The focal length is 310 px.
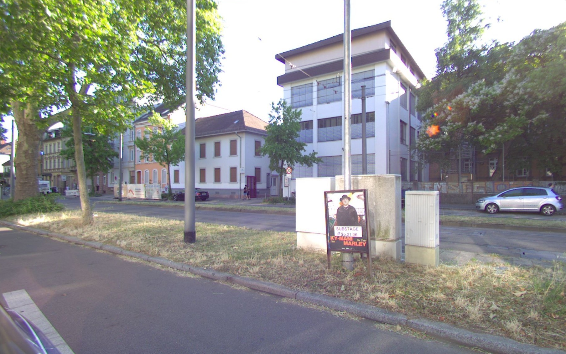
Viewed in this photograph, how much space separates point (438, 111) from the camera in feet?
77.5

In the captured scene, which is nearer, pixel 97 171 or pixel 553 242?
pixel 553 242

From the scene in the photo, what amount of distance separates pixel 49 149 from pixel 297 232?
273 ft

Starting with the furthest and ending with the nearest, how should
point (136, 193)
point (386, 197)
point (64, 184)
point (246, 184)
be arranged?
point (64, 184) > point (136, 193) > point (246, 184) > point (386, 197)

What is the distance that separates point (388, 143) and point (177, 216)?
19.1 meters

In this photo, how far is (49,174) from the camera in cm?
7224

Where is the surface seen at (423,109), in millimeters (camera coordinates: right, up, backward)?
(12619, 5918, -28180)

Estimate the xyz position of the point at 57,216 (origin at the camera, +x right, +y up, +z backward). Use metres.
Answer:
(-9.36, -1.61, -12.94)

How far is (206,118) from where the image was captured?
4880 centimetres

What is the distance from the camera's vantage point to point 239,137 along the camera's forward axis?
122 feet

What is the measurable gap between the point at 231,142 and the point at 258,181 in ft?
18.6

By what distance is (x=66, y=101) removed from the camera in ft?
30.9

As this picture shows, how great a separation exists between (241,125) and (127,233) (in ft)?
103

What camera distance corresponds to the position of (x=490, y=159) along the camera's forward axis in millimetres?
39008

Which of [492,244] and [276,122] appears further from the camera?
[276,122]

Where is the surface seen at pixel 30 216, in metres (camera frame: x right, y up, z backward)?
(-10.98, -1.67, -13.57)

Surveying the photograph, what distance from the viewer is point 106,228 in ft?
30.6

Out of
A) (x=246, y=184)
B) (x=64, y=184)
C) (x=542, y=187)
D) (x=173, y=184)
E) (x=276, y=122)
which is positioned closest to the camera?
(x=542, y=187)

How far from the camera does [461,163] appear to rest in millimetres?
40636

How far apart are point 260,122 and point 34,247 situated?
3777cm

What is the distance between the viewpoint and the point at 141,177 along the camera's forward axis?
49.8 m

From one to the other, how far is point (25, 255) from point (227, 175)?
31798mm

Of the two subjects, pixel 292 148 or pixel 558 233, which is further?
pixel 292 148
